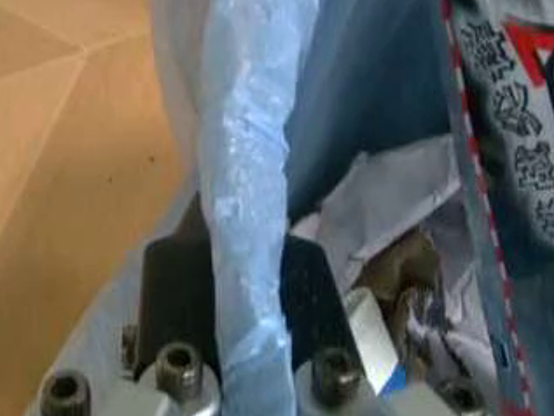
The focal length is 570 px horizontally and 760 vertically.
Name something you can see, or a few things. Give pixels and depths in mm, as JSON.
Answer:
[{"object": "printed wrapper", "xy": [549, 133], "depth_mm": 112}]

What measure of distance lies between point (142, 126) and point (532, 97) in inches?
16.51

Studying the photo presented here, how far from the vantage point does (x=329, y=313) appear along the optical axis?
11.4 centimetres

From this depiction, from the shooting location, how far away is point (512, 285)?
13.2 centimetres

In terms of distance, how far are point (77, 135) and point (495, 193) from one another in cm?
41.6

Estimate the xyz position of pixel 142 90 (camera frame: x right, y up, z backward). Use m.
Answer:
(-0.124, 0.081, -0.507)

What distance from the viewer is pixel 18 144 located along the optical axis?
0.458 meters

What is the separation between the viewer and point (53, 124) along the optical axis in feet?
1.551

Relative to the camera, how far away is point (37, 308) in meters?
0.416

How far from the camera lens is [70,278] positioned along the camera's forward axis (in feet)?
1.415

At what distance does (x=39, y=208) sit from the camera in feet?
1.454

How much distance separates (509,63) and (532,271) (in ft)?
0.119

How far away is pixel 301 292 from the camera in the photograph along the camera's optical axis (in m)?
0.117

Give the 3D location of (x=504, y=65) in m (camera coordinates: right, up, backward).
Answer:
(0.040, 0.019, -0.110)
